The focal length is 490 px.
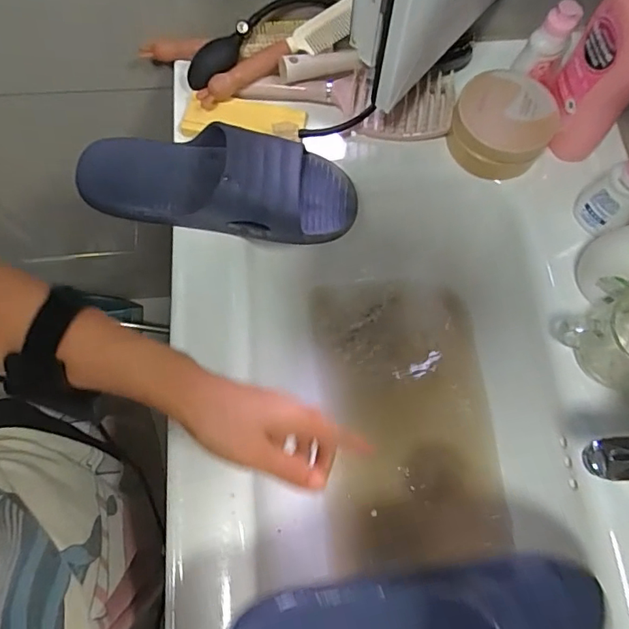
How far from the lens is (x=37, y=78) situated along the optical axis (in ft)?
2.047

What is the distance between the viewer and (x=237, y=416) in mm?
324

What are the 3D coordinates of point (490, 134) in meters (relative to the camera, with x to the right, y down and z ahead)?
(0.182, -0.187, 0.504)

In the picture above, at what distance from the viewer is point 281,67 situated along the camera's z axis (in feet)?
1.703

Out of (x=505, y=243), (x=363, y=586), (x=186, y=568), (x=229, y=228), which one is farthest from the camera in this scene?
(x=505, y=243)

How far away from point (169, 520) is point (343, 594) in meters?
0.175

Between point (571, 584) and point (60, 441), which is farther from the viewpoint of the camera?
point (60, 441)

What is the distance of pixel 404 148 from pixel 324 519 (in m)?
0.417

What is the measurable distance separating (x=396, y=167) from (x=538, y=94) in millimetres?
162

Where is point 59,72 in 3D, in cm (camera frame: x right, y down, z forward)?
(-32.3, -30.7, 61.6)

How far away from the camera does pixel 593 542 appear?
46.0 cm

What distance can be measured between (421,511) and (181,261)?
14.64 inches

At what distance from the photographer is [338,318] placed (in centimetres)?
61.3

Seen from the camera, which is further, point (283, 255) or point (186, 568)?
point (283, 255)

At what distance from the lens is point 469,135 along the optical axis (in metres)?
0.511

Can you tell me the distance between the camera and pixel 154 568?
551 mm

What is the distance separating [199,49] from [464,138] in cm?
30.4

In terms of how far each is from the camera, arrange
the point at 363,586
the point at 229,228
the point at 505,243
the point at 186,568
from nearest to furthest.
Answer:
the point at 363,586 → the point at 186,568 → the point at 229,228 → the point at 505,243

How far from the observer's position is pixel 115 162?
500 mm

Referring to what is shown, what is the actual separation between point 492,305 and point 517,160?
168mm

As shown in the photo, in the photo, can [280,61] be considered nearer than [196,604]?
No

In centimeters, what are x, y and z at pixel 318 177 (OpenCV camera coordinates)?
(0.5, -14.7, 52.1)

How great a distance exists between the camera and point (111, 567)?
0.420 meters
